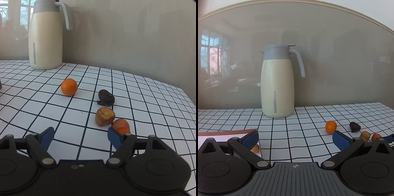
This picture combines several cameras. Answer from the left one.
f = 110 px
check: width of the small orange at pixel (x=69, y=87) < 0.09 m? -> Yep.
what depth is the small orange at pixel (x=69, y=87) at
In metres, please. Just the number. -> 0.246
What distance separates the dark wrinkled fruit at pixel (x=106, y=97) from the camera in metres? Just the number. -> 0.233
